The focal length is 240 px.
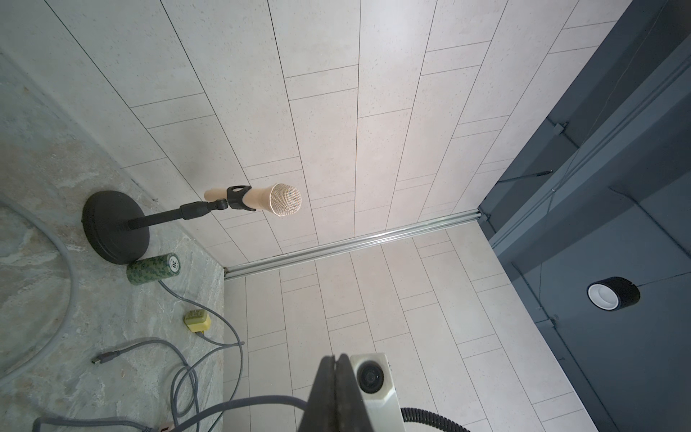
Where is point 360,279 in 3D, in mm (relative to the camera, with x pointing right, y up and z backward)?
(82, -167, -815)

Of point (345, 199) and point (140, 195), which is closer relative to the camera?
point (140, 195)

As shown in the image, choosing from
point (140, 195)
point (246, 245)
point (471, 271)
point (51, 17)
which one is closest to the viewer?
point (51, 17)

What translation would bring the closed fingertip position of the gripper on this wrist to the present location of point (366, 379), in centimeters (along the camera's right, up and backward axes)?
(2.9, -8.0, -12.4)

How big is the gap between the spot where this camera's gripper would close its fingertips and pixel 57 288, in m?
0.386

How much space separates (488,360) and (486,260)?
0.302 meters

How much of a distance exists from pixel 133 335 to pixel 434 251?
2.715ft

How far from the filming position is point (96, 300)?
332 millimetres

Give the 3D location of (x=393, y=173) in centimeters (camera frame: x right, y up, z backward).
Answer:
(15.5, 13.4, -64.5)

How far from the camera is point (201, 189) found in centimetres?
54.2

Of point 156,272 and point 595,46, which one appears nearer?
point 156,272

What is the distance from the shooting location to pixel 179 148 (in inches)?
17.90

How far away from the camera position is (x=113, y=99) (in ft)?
1.217

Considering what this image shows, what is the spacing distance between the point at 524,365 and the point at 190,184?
38.53 inches

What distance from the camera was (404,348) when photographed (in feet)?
2.332

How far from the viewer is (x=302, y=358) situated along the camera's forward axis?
2.318 ft

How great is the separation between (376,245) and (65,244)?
0.751m

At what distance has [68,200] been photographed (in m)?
0.324

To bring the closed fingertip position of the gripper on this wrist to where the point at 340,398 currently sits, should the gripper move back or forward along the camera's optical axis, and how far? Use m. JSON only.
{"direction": "back", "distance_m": 0.026}

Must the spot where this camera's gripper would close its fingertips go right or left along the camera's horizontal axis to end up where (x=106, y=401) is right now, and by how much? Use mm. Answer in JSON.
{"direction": "left", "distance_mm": 304}

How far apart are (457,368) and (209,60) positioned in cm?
87.4

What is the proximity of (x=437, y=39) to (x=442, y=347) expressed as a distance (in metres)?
0.714

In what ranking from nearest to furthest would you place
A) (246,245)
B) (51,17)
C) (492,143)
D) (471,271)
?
(51,17)
(492,143)
(246,245)
(471,271)

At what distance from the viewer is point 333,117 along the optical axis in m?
0.477

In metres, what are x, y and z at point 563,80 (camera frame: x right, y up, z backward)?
(0.496, 0.299, -0.524)

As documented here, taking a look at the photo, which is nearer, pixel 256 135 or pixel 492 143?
pixel 256 135

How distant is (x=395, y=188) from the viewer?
0.695m
